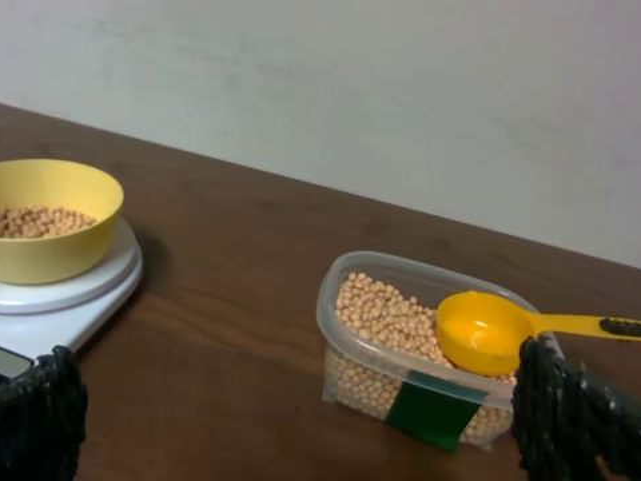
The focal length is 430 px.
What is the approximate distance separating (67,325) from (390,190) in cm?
43.6

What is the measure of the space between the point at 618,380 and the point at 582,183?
10.47 inches

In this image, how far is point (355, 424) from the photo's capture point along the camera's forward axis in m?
0.292

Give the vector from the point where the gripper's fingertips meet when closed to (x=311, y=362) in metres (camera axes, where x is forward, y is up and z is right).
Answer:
(0.236, -0.059, 0.000)

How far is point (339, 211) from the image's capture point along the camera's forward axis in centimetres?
56.0

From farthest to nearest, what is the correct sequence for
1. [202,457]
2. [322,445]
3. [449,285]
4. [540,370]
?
[449,285], [322,445], [202,457], [540,370]

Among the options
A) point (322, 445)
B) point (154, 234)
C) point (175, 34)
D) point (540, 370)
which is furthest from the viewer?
point (175, 34)

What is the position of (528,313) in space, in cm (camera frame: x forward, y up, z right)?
(32.0, -5.2, 14.8)

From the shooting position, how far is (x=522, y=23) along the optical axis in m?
0.479

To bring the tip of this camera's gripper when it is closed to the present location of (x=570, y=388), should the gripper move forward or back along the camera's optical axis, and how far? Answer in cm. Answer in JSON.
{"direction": "back", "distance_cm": 1.7}

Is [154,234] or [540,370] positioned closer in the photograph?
[540,370]

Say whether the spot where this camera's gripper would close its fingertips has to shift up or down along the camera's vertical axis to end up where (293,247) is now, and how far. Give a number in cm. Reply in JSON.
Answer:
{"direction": "up", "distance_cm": 2.7}

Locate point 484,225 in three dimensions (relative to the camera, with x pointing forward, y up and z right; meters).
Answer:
(0.603, 0.021, 0.221)

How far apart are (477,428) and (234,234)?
297mm

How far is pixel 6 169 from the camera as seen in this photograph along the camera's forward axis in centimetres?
31.0

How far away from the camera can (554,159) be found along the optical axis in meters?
0.545

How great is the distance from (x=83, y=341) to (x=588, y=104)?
564mm

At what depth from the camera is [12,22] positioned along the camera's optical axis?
1.882 feet

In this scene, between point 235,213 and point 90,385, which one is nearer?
point 90,385

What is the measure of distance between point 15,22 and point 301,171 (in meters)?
0.453

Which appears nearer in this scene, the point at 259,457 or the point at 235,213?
the point at 259,457

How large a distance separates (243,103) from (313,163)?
0.124 metres

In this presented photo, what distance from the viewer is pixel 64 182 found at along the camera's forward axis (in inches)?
13.17

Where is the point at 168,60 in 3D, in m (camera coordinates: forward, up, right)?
(0.563, 0.240, -0.203)

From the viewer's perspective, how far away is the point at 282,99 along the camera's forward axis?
22.17 inches

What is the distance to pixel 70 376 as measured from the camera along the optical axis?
88 millimetres

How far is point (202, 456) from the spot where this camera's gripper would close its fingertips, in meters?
0.192
